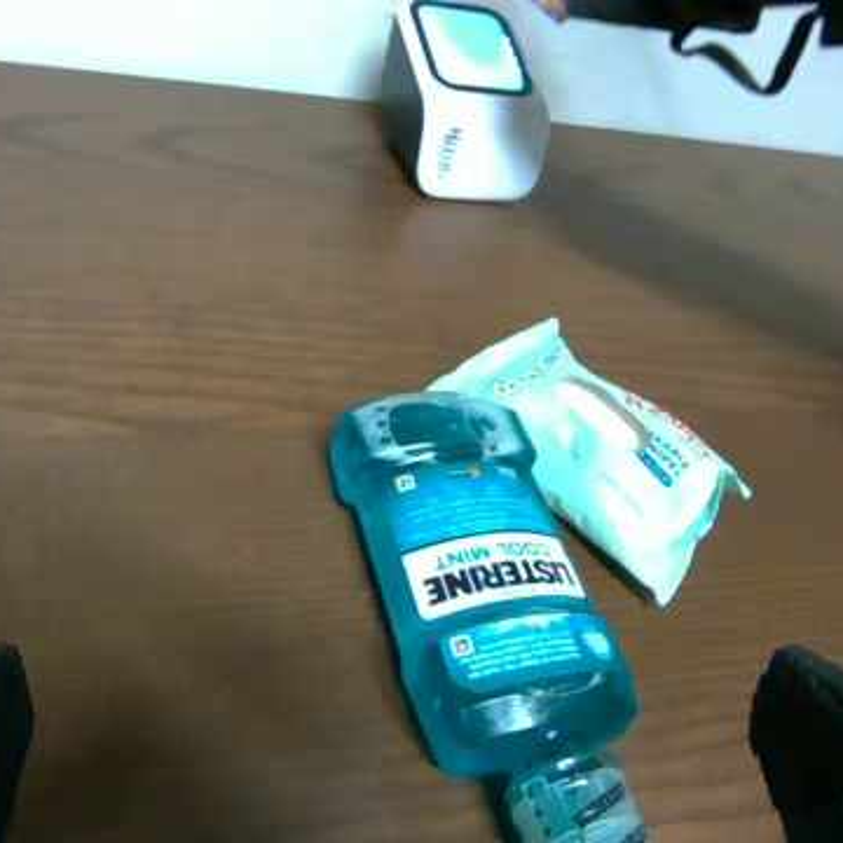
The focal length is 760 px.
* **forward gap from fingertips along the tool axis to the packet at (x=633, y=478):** 17.8 cm
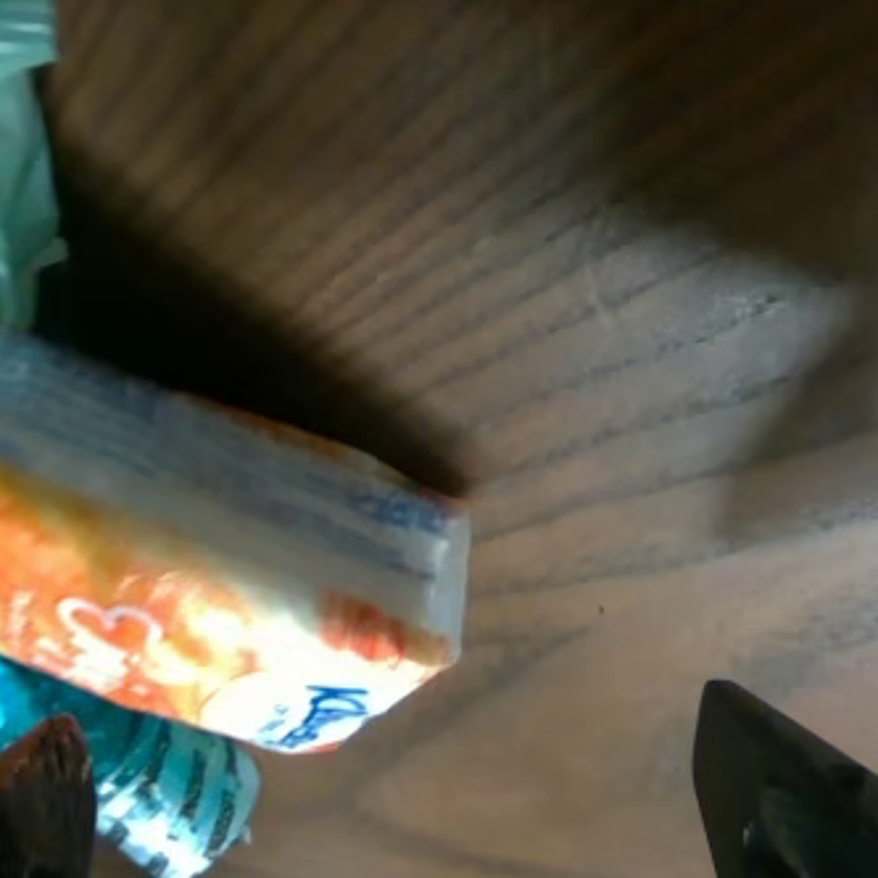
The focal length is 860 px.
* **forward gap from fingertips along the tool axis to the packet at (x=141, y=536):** 1.2 cm
